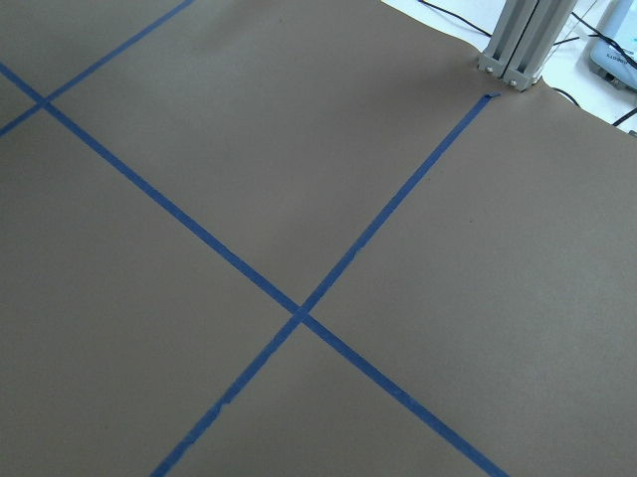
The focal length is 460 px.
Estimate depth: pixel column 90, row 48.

581 mm

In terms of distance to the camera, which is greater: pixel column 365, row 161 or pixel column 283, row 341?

pixel column 365, row 161

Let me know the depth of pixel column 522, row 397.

396 mm

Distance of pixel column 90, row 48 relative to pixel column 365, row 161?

383 mm

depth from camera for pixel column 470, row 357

410 mm

